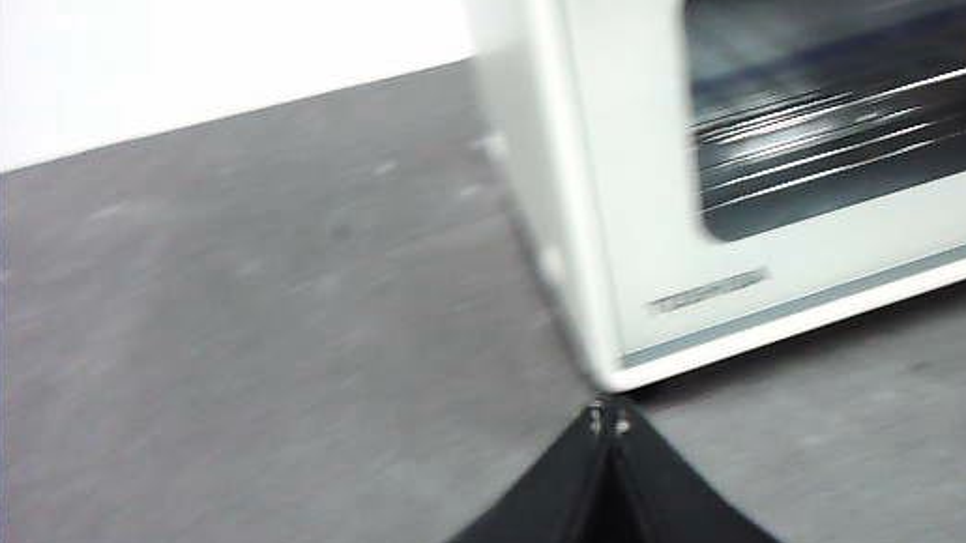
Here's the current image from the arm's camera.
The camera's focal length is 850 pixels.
How far ahead along the tool axis is the oven at <817, 66> from the TCP?
154 millimeters along the approach axis.
in gripper frame, up/down to the oven at <817, 66>?
About 35 millimeters up.
does the tool need to go right to center on the oven at <817, 66>
(Y/N)
Y.
